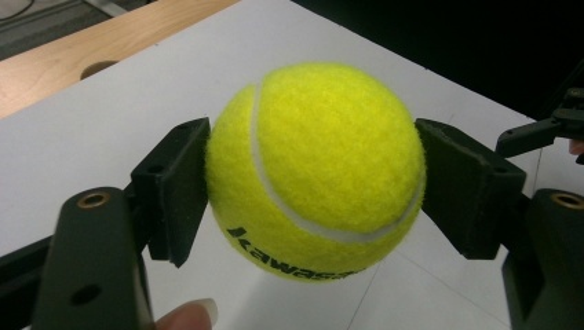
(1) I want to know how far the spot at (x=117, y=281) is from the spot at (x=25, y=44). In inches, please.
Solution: 68.4 inches
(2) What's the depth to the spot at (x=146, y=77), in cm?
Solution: Maybe 28.6 centimetres.
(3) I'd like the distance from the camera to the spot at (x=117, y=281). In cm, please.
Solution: Around 5.2 centimetres.
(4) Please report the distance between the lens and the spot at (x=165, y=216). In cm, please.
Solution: Approximately 7.6 centimetres.
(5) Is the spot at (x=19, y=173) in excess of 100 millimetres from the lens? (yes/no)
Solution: Yes
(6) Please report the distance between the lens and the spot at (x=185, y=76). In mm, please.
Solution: 296 millimetres or so.
